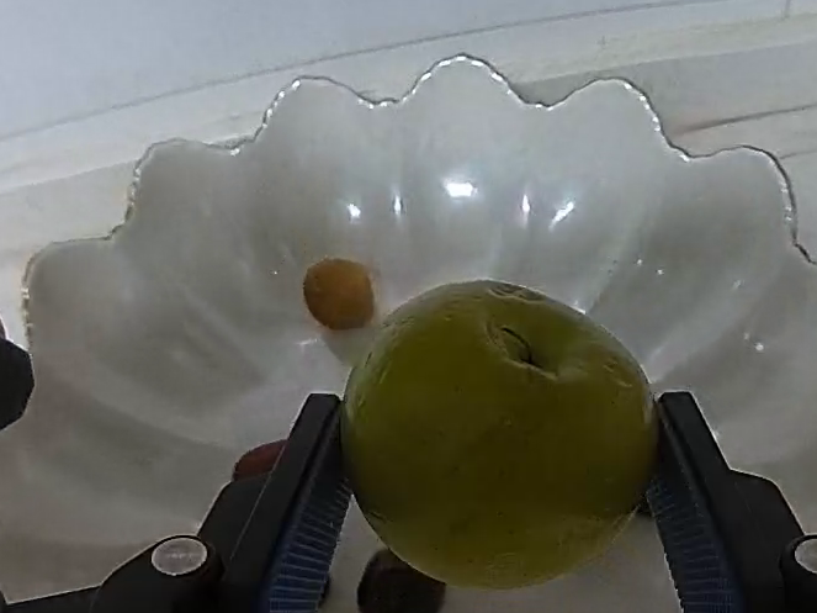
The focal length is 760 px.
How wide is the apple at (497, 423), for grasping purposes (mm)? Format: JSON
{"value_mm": 45}
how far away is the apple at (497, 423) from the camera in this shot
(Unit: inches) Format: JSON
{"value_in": 3.7}
